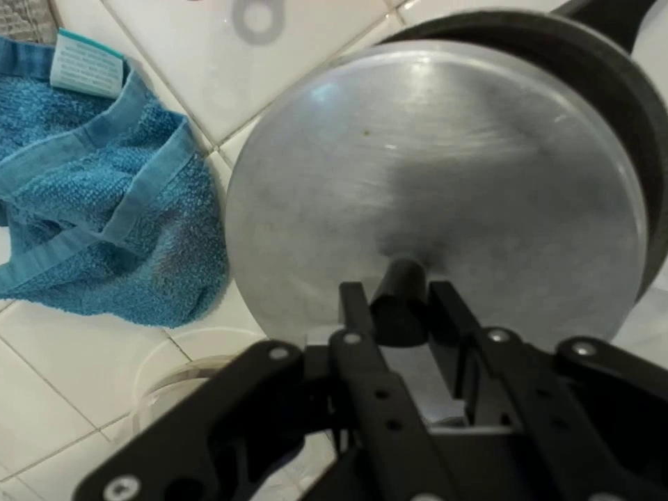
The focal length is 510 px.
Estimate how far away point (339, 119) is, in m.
0.164
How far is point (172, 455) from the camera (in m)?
0.089
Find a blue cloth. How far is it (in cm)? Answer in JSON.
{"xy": [79, 168], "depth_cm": 24.6}
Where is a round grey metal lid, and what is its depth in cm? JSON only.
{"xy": [432, 157], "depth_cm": 16.0}
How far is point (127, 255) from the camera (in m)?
0.291
